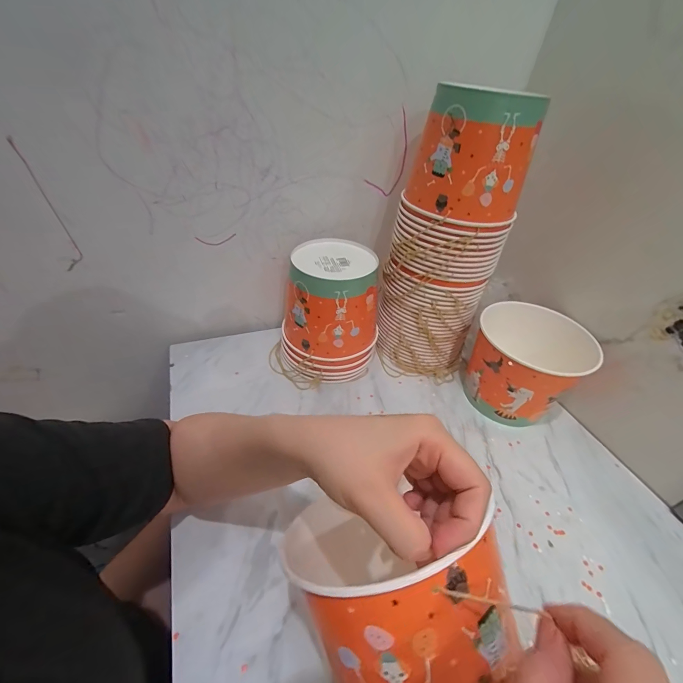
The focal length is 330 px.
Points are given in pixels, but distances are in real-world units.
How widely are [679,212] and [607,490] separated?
356mm

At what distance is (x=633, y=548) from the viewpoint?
1.295 feet

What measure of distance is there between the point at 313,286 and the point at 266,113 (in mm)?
229

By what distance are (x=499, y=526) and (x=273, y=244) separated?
1.677 ft

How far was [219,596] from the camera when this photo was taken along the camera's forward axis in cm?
33.0

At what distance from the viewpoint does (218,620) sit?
0.316m

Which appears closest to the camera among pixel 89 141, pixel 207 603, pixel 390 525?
pixel 390 525

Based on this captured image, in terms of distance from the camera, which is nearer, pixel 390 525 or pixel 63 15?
pixel 390 525

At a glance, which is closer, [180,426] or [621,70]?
[180,426]

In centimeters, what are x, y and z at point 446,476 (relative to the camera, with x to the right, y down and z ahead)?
(6.1, 7.9, 19.4)

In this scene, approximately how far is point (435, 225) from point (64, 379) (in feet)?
2.164

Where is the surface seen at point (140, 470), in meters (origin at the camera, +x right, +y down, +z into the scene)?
(-0.180, 0.116, 0.300)

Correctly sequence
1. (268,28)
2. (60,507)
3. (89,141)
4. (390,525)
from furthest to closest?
1. (268,28)
2. (89,141)
3. (60,507)
4. (390,525)

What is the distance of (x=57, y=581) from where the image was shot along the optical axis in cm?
23.7

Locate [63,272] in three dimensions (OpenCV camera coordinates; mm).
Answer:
(-399, -99, 480)

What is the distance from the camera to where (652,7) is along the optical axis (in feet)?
1.235

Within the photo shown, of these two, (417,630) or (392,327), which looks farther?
(392,327)

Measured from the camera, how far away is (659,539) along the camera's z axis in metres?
0.404

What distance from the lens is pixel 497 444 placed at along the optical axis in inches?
19.25

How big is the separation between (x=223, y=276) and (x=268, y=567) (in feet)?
1.407

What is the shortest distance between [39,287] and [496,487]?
2.280 feet

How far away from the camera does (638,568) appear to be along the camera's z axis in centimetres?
37.9

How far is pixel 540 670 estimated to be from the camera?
0.143 m
